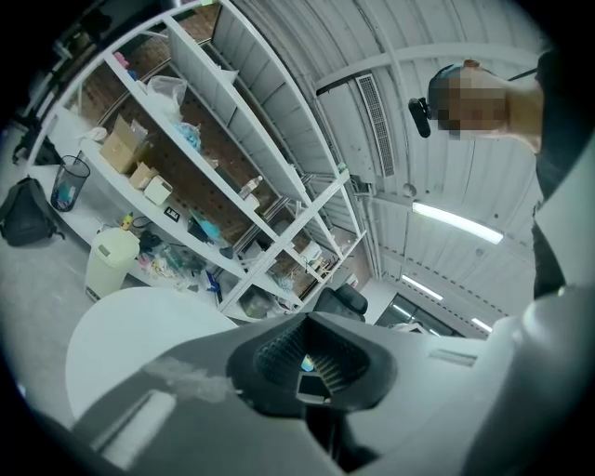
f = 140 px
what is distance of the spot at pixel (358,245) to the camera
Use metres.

3.19

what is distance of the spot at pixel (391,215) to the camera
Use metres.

2.33

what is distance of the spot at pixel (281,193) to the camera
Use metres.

1.47

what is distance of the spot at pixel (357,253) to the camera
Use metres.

3.29

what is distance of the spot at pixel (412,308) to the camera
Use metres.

3.61

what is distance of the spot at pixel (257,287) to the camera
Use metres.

1.44

